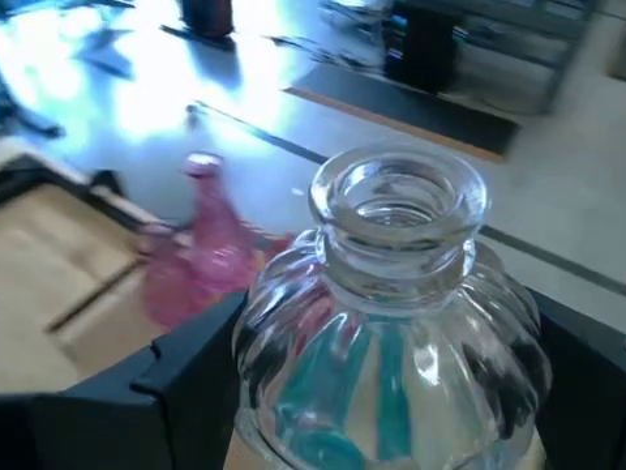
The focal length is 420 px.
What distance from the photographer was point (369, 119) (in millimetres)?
2570

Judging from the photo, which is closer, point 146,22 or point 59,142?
point 59,142

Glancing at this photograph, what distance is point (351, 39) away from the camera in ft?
10.935

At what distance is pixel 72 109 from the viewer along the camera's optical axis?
256.0cm

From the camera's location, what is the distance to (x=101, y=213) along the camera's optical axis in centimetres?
73.3

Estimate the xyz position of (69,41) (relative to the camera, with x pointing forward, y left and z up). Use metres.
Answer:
(3.169, 1.781, 1.421)

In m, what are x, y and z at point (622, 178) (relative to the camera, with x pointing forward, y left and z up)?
(2.240, -1.722, 0.315)

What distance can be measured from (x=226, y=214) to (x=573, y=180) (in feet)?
7.750

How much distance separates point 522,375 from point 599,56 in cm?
419.9

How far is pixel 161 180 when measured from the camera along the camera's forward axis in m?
2.137

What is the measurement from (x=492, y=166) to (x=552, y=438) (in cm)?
241.7

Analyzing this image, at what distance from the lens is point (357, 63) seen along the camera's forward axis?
3084 mm

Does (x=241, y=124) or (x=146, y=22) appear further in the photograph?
(x=146, y=22)

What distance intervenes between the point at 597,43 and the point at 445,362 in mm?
4477

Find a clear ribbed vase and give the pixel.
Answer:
(391,325)

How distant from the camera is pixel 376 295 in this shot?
0.071 m

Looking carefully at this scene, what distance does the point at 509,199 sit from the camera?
2.085 meters

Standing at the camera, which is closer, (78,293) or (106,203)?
(78,293)
